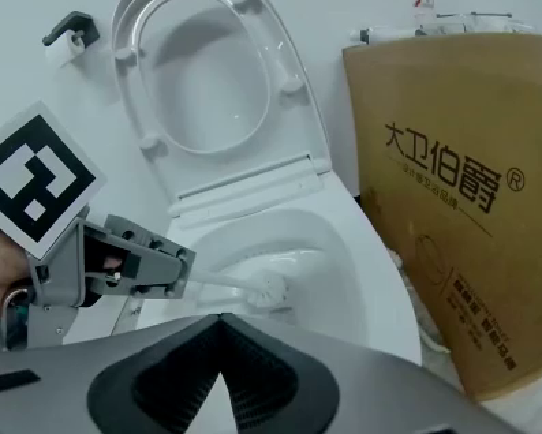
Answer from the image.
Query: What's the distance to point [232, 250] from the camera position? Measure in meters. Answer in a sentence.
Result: In this image, the depth of point [232, 250] is roughly 0.437 m.
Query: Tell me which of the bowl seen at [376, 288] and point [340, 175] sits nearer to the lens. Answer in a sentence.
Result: Comparing the bowl seen at [376, 288] and point [340, 175], the smaller distance from the camera belongs to the bowl seen at [376, 288].
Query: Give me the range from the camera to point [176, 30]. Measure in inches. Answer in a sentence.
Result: Along the camera's viewing axis, point [176, 30] is 12.8 in out.
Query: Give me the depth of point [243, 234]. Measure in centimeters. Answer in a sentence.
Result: Point [243, 234] lies at roughly 42.3 cm from the camera.
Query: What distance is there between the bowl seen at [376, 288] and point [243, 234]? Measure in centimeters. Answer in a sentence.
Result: Going straight from the bowl seen at [376, 288] to point [243, 234] covers 27.0 cm.
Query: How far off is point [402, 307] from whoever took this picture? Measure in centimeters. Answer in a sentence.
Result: Along the camera's viewing axis, point [402, 307] is 19.4 cm out.
